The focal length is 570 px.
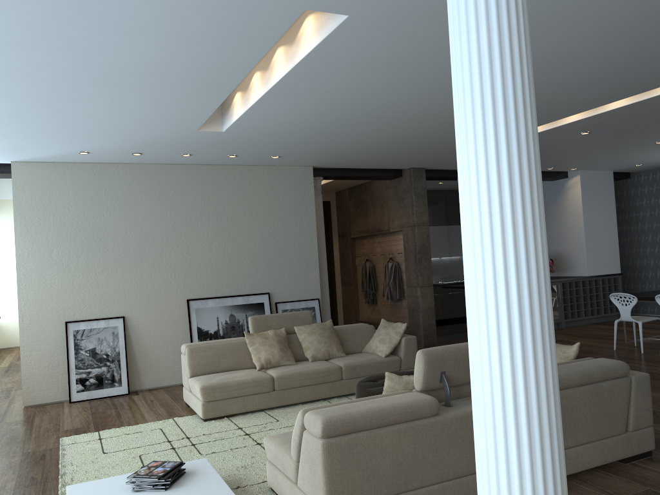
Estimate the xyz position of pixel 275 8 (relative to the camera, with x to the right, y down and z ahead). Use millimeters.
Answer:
(-314, -1382, 3298)

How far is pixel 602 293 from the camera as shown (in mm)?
11433

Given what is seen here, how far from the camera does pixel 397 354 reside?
6.72m

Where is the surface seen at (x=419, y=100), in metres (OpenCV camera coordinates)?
(0.85, -1.40, 5.45)

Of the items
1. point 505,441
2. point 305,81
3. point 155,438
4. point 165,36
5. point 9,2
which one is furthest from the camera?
point 155,438

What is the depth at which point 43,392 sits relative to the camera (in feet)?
23.0

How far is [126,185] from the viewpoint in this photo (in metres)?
7.54

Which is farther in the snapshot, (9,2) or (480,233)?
(9,2)

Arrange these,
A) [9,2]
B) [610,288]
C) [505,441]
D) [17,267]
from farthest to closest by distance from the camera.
1. [610,288]
2. [17,267]
3. [9,2]
4. [505,441]

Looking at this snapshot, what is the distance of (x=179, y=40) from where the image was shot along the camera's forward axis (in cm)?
367

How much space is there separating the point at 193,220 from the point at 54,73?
388cm

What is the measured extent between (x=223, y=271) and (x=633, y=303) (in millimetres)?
5715

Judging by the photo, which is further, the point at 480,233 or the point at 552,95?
the point at 552,95

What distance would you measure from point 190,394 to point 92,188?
10.1 ft

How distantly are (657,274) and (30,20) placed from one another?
39.5 ft

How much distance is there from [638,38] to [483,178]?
12.7 feet

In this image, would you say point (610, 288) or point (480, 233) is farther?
point (610, 288)

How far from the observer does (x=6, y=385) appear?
8461mm

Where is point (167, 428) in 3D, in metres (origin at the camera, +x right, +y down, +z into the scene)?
(-1.56, 1.74, 5.49)

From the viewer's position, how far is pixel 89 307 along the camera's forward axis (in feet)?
23.9

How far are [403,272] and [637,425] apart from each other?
6152 mm

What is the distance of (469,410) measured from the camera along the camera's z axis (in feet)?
11.1

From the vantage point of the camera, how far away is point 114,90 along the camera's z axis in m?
4.58
